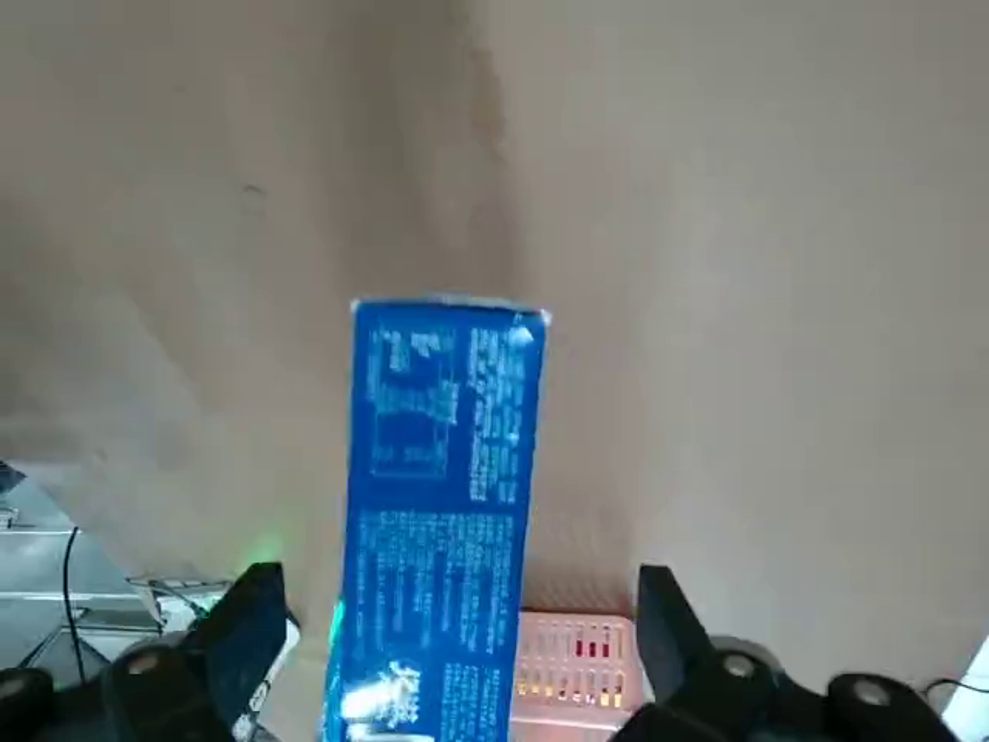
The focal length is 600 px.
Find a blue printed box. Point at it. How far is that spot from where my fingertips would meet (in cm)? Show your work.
Where the fingertips would meet: pixel (465, 574), depth ≈ 15.6 cm
Blue printed box: pixel (444, 394), depth ≈ 19.7 cm
Ahead = object depth − fingertip depth = 19.7 − 15.6 = 4.1 cm
Right of the fingertips ≈ -0.9 cm
Down from the fingertips ≈ -4.6 cm
Total distance = √(ahead² + right² + down²) = √(4.1² + (-0.9)² + (-4.6)²) = 6.2 cm
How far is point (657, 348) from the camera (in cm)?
52.3
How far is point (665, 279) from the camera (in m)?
0.480
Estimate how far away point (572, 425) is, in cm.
59.5
